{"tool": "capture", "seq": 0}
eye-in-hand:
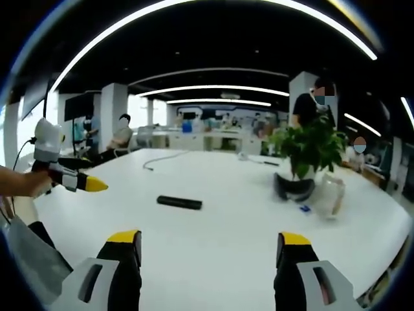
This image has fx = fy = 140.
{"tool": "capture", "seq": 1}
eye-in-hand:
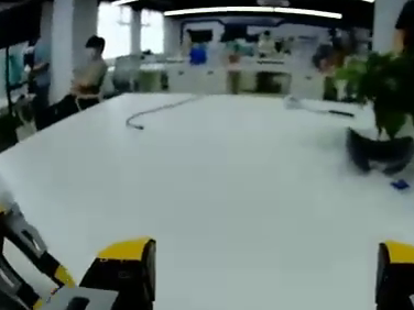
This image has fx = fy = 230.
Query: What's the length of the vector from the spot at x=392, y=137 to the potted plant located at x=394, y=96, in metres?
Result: 0.1
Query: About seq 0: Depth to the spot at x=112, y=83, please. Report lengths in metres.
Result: 2.7
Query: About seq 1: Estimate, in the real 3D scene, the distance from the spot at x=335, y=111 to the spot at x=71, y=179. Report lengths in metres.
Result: 0.9
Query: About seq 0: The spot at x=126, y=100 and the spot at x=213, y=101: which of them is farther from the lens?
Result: spot at x=213, y=101
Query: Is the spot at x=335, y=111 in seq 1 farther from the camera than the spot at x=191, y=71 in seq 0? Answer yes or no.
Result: No
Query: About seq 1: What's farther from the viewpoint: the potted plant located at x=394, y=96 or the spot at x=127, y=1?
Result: spot at x=127, y=1
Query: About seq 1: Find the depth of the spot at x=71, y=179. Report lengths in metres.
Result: 0.5
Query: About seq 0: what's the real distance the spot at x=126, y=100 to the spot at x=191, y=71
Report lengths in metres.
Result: 2.2
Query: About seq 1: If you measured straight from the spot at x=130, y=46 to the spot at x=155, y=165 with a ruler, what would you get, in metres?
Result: 5.8
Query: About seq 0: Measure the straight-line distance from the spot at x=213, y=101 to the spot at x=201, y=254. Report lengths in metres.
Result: 5.6
